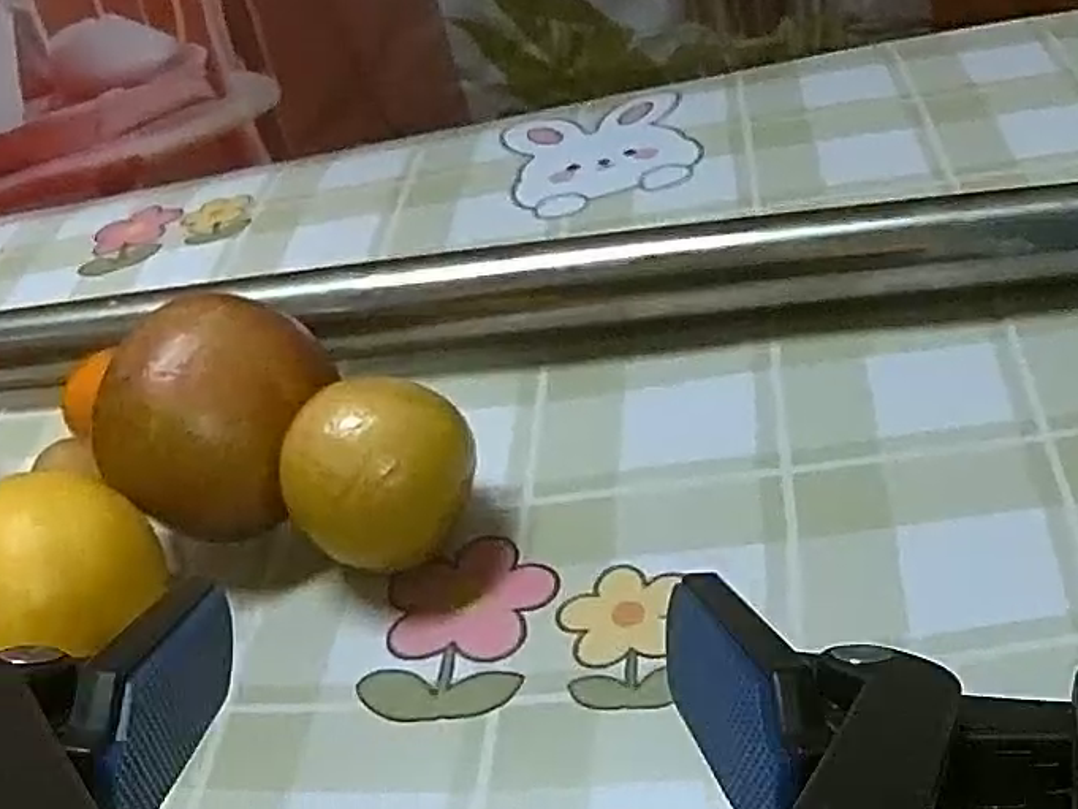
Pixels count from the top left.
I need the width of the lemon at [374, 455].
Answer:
4.6cm
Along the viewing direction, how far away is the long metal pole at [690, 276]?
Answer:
32.5cm
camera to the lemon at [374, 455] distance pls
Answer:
27.5cm
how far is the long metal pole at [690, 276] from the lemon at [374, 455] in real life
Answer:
10.8cm
